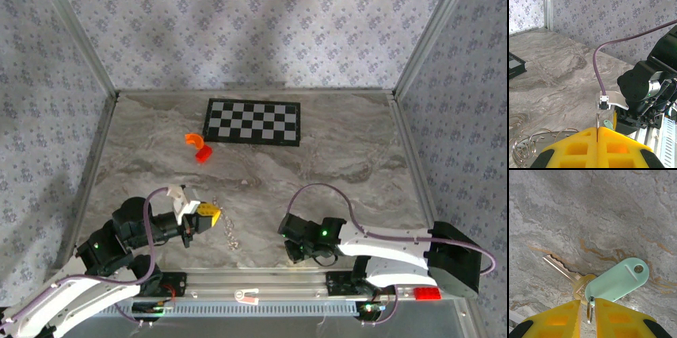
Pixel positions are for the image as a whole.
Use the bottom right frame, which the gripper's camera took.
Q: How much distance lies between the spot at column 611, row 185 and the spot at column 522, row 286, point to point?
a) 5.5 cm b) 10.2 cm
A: b)
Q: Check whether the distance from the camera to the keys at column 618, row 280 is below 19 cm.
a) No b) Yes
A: b)
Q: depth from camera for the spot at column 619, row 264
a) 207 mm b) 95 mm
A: b)
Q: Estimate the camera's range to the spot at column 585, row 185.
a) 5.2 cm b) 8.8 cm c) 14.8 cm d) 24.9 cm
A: b)
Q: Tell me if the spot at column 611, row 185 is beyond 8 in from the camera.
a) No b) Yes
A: a)
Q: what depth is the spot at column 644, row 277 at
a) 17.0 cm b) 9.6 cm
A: b)
